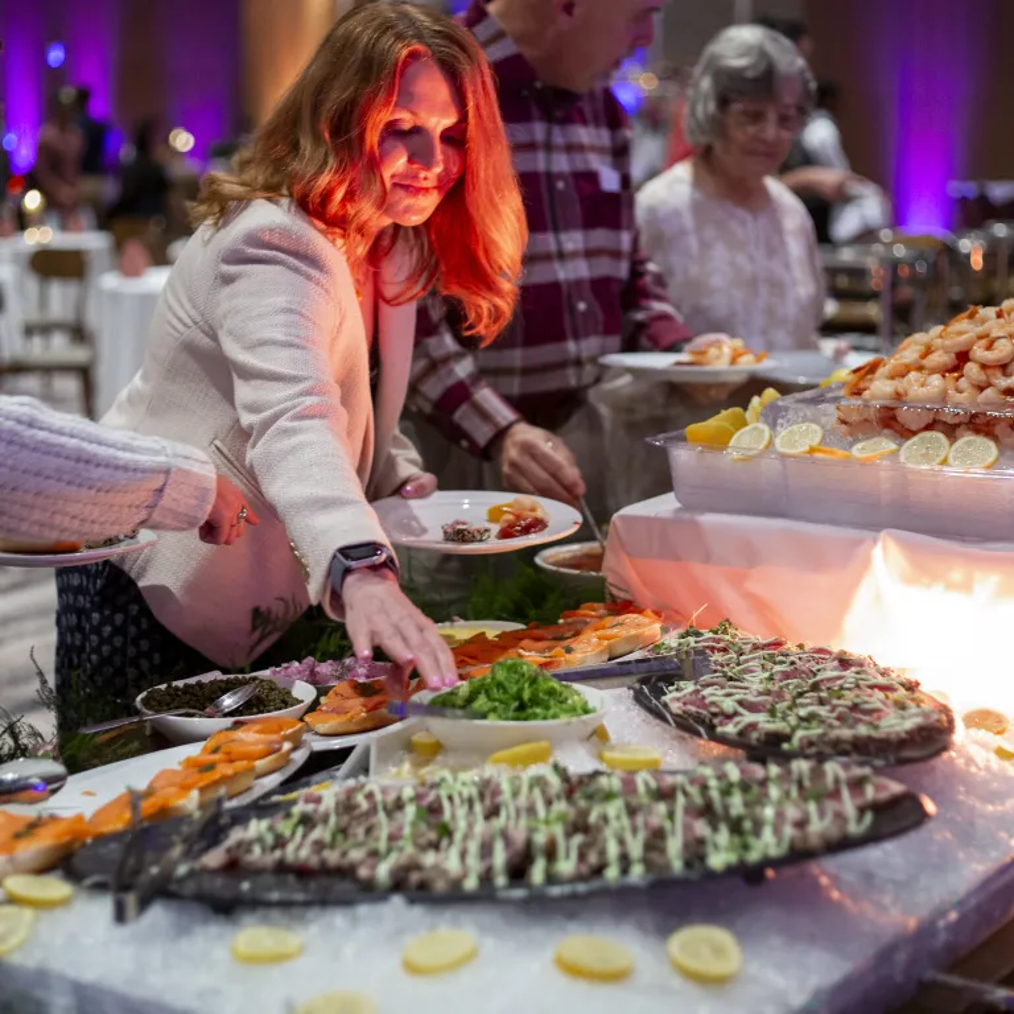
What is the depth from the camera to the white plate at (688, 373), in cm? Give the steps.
Edge pixels: (600, 365), (761, 366)
Actual size parallel to the image plane ≈ 31.0 cm
Apparent size = sqrt((761 - 600)^2 + (366 - 365)^2) = 161 px
Focal length ≈ 1380 px
Depth = focal length * actual size / apparent size = 1380 * 31.0 / 161 = 265.7 cm
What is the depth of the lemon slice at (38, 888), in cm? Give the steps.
Edge pixels: (3, 889), (73, 891)
Actual size parallel to the image plane ≈ 6.0 cm
Apparent size = sqrt((73 - 3)^2 + (891 - 889)^2) = 70 px
Depth = focal length * actual size / apparent size = 1380 * 6.0 / 70 = 118.3 cm
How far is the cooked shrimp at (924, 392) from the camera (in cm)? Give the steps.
Edge pixels: (902, 396), (946, 396)
Actual size parallel to the image plane ≈ 6.0 cm
Apparent size = 946 - 902 = 44 px
Depth = focal length * actual size / apparent size = 1380 * 6.0 / 44 = 188.2 cm
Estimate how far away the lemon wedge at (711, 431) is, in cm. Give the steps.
Edge pixels: (686, 428), (732, 436)
Actual size parallel to the image plane ≈ 6.8 cm
Apparent size = sqrt((732 - 686)^2 + (436 - 428)^2) = 47 px
Depth = focal length * actual size / apparent size = 1380 * 6.8 / 47 = 199.7 cm
